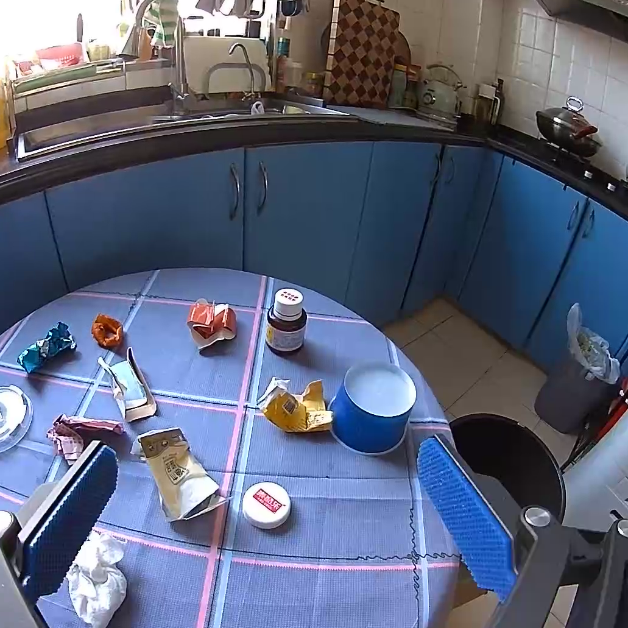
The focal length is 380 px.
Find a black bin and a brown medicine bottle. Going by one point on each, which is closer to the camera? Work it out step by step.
Black bin: at (505, 462), depth ~ 46.3 cm
Brown medicine bottle: at (285, 322), depth ~ 40.1 cm
Depths: 40.1 < 46.3
Closer: brown medicine bottle
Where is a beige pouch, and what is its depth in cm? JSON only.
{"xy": [179, 471], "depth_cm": 29.2}
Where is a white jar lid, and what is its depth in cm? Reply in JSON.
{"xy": [265, 505], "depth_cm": 28.0}
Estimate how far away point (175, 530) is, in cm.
26.8
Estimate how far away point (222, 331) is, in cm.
43.4
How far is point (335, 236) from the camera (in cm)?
93.5
